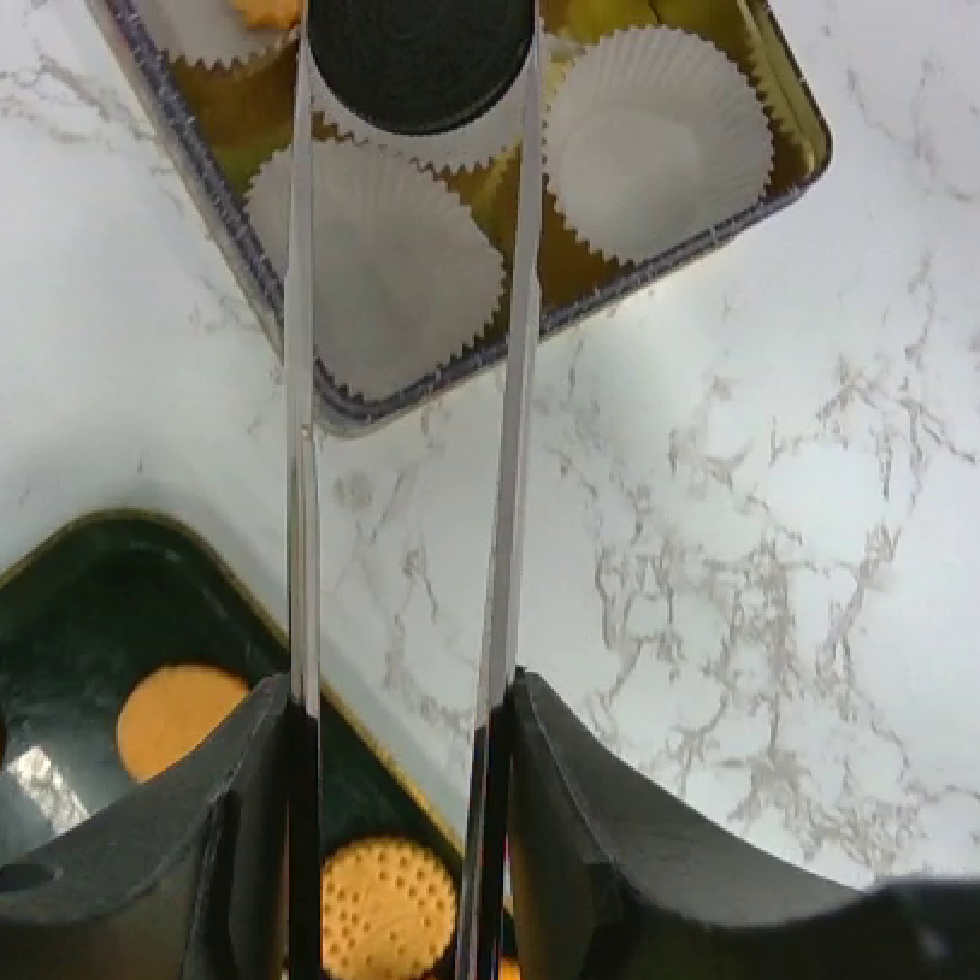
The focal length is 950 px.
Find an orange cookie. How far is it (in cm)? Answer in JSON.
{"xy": [388, 896], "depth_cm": 29.6}
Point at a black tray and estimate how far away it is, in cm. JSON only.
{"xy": [121, 595], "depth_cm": 29.2}
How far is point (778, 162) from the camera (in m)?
0.293
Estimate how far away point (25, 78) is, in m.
0.289
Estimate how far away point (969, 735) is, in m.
0.349
